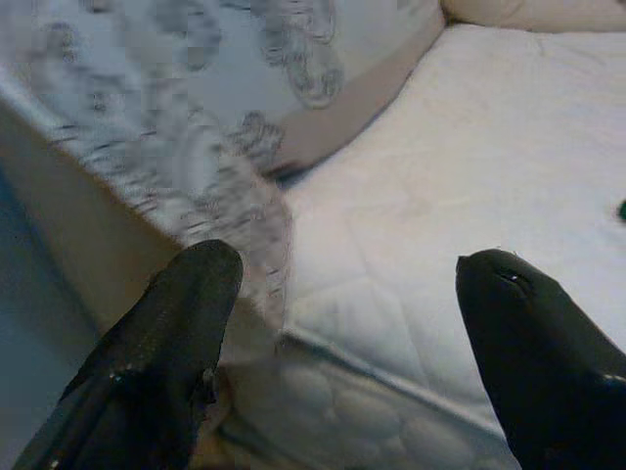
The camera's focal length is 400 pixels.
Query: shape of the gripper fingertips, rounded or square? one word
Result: Rounded
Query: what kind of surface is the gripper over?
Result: It's over a bed with a white quilted top.
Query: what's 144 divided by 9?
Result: It's 16
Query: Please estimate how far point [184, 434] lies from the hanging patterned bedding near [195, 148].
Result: 0.213 meters.
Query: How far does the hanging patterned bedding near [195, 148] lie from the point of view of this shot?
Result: 0.252 meters.
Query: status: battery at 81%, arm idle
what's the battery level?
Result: 81%
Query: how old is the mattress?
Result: Can't tell its age from the photo.
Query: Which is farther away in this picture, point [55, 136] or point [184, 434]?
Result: Point [55, 136].
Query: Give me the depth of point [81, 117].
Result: 0.209 meters.
